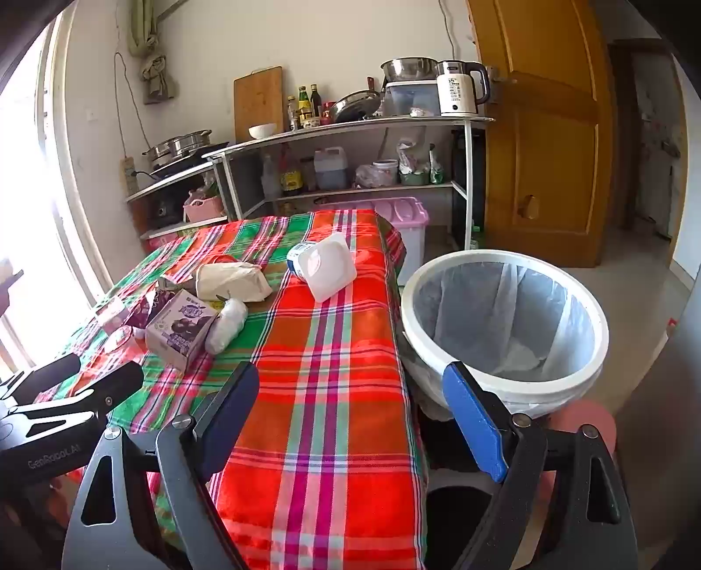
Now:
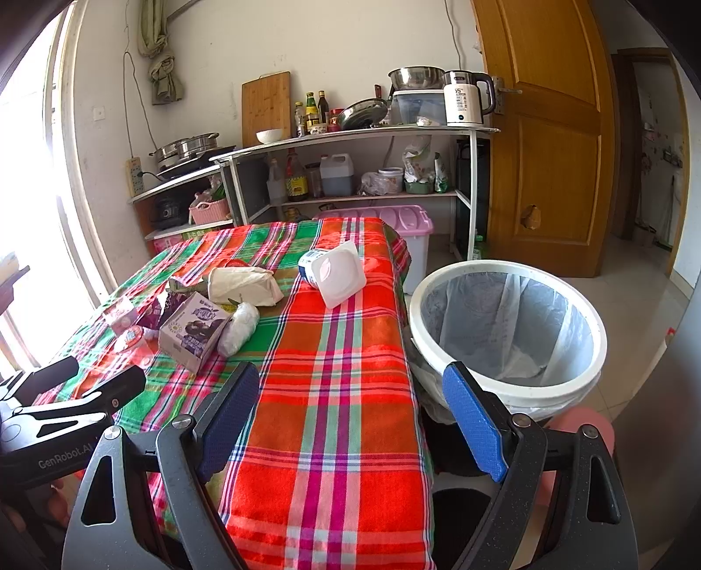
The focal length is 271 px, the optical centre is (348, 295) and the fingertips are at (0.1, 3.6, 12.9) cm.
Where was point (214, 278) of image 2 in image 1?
[201, 275]
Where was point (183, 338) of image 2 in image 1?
[169, 337]
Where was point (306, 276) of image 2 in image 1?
[295, 270]
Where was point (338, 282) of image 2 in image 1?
[327, 275]
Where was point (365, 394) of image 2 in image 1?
[354, 391]
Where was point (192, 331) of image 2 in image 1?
[178, 330]
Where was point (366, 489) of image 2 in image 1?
[354, 491]
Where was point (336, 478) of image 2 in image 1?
[323, 480]
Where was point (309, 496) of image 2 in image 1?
[295, 499]
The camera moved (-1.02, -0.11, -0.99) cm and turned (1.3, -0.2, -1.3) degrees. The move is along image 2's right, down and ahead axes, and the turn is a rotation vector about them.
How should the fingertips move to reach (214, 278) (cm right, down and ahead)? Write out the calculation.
Match in image 1: (201, 275)
Lens distortion: too large to triangulate
Estimated depth ≈ 30.1 cm
Right of the camera ≈ -16.4 cm
Down from the camera ≈ -2.0 cm
Offset = (right, down, depth) - fingertips = (-16.4, -2.0, 30.1) - (0.1, 3.6, 12.9) = (-16.5, -5.6, 17.2) cm
Would the fingertips close on that exact spot? no
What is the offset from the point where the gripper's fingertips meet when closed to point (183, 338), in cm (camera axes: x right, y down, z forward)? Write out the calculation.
Match in image 1: (169, 337)
Lens distortion: too large to triangulate
Estimated depth ≈ 21.4 cm
Right of the camera ≈ -15.2 cm
Down from the camera ≈ 4.0 cm
Offset = (right, down, depth) - fingertips = (-15.2, 4.0, 21.4) - (0.1, 3.6, 12.9) = (-15.3, 0.4, 8.5) cm
Would the fingertips close on that exact spot? no
